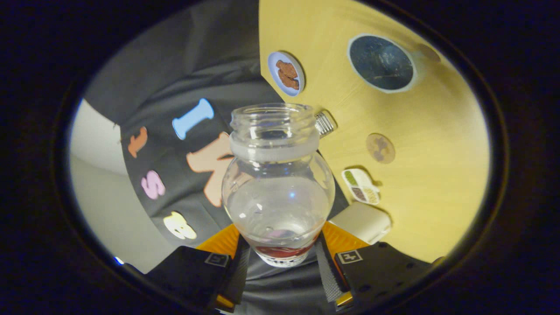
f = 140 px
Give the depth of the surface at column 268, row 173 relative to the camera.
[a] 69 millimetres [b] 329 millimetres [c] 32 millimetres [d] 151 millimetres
a
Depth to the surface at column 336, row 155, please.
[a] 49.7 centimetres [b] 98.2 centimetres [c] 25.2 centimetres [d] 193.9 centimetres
a
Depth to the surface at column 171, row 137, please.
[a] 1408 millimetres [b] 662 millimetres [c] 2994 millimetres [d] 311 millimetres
b
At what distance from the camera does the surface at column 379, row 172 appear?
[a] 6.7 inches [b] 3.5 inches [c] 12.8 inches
c
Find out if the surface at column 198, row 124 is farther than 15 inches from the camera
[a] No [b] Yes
b
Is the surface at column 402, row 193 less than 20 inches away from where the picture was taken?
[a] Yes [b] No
a
